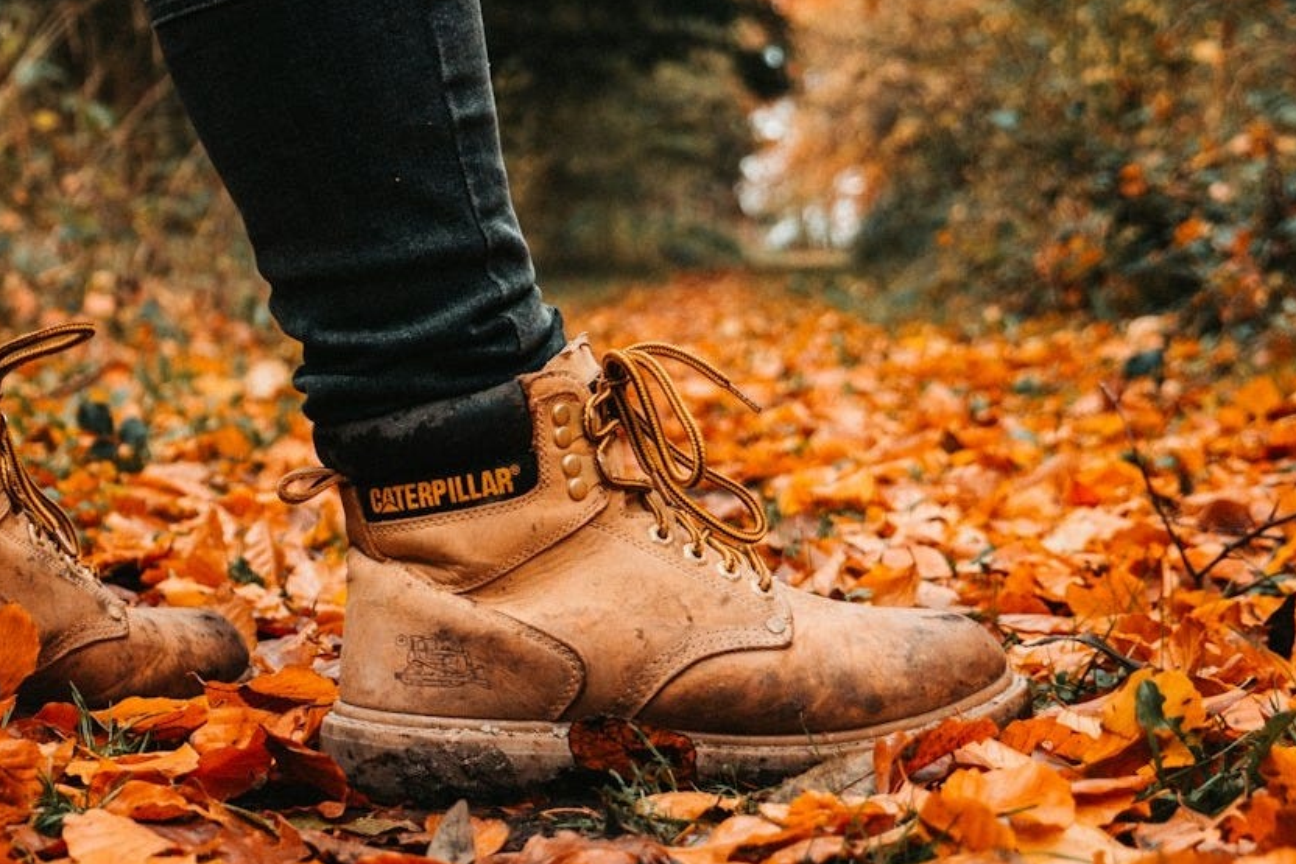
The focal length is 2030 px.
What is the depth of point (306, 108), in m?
0.808
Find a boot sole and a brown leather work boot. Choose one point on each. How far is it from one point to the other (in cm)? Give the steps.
Boot sole: at (547, 748), depth ≈ 86.0 cm
Brown leather work boot: at (598, 598), depth ≈ 86.1 cm
Gap in the image plane ≈ 6.7 cm
Depth gap = 86.1 − 86.0 = 0.1 cm
Straight-line distance = √(gap in the image plane² + depth gap²) = √(6.7² + 0.1²) = 6.7 cm
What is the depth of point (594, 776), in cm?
87.1
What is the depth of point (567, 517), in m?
0.861
